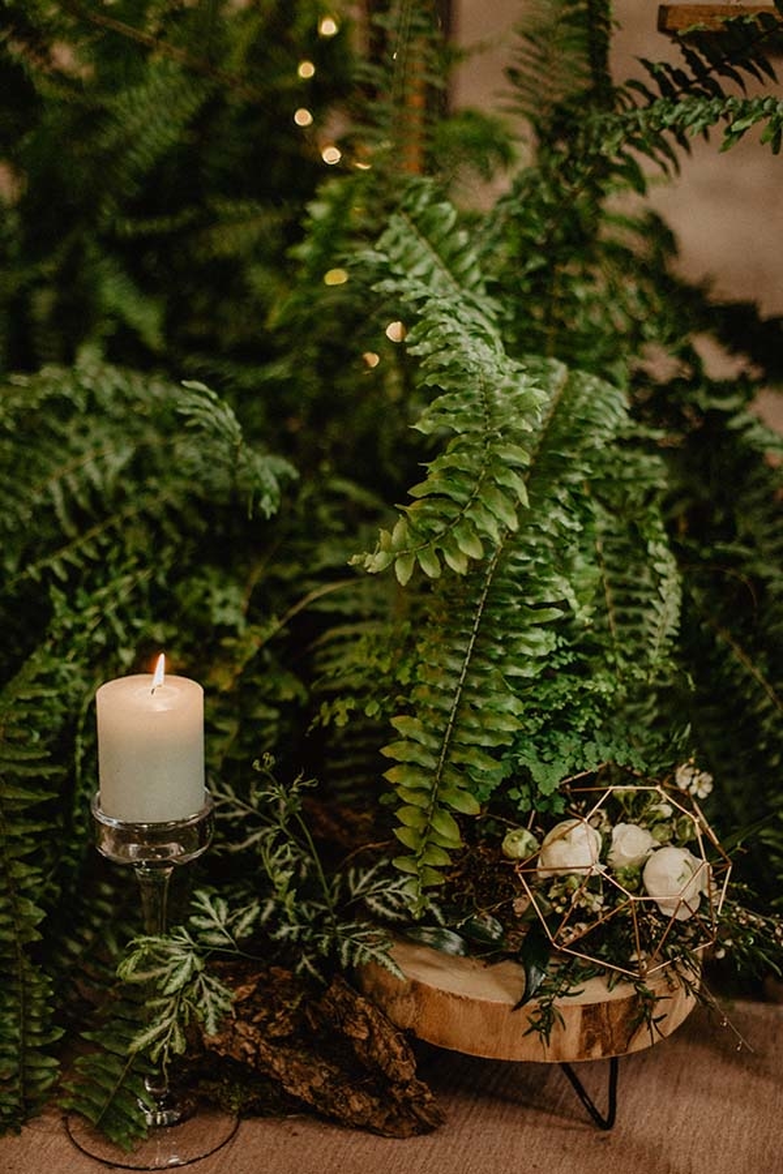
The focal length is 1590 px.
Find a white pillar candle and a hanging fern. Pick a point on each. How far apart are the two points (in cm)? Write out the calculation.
White pillar candle: at (150, 748), depth ≈ 106.0 cm
Hanging fern: at (506, 544), depth ≈ 112.3 cm
Offset across the image ≈ 27.9 cm
Depth offset = 112.3 − 106.0 = 6.3 cm
Straight-line distance = √(offset across the image² + depth offset²) = √(27.9² + 6.3²) = 28.6 cm
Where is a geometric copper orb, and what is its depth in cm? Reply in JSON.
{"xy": [620, 890], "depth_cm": 110.9}
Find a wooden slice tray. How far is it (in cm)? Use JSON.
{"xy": [503, 1029], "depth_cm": 107.8}
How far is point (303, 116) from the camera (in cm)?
158.5
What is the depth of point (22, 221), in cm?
157.3
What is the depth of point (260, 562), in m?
1.384
